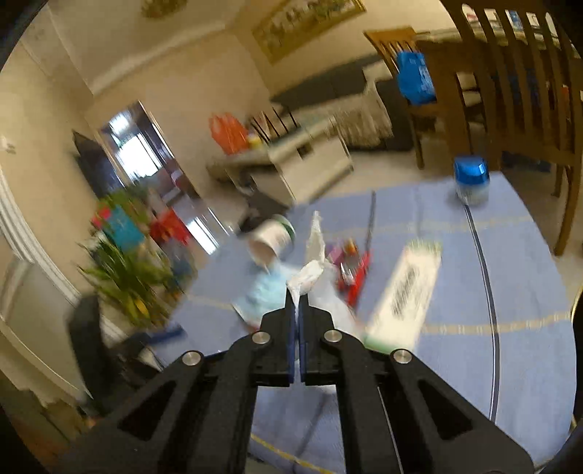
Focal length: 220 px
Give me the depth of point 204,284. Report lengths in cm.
The camera is 43.7 cm from point 204,284.
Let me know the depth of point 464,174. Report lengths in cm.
Its depth is about 25.1 cm.
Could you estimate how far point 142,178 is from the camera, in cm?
The depth is 275.0 cm.
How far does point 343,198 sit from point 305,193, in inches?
It's about 40.2 in.
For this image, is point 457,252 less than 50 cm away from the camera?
yes
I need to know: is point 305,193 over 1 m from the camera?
yes
